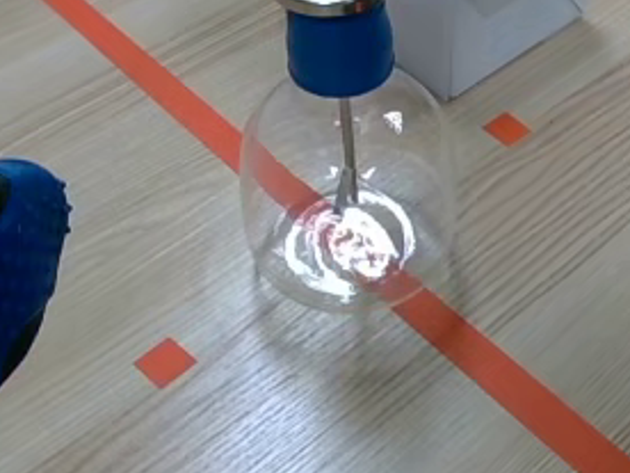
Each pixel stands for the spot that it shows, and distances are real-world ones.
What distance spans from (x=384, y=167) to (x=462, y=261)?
0.300 ft

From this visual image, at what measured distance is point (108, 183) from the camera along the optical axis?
0.466 meters

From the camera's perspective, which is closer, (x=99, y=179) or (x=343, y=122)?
(x=343, y=122)

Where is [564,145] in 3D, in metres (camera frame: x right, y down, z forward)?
(0.131, -0.048, 0.467)

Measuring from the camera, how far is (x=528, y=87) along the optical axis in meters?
0.497

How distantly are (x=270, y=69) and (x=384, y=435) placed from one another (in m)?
0.241

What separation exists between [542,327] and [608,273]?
1.81 inches

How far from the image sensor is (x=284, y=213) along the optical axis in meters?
0.365

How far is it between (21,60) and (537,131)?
0.305 m

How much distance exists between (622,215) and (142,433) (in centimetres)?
24.5

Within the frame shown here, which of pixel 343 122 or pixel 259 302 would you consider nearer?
pixel 343 122

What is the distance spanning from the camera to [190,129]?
49.0 centimetres

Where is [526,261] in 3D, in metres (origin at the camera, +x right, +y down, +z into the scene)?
(0.099, 0.012, 0.418)

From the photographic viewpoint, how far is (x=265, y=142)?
36.4 centimetres

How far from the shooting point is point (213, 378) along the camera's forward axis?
0.387 metres

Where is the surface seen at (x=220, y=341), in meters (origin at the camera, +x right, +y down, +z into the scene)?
(-0.042, 0.046, 0.399)

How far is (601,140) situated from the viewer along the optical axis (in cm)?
46.8

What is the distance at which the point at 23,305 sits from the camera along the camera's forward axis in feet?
0.359

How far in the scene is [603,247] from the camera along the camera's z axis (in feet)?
1.380

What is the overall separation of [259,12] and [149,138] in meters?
0.124

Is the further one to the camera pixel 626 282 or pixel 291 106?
pixel 626 282

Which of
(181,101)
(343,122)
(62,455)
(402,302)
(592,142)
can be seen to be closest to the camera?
(343,122)

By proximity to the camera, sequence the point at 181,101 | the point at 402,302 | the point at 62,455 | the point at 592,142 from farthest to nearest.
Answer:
the point at 181,101
the point at 592,142
the point at 402,302
the point at 62,455
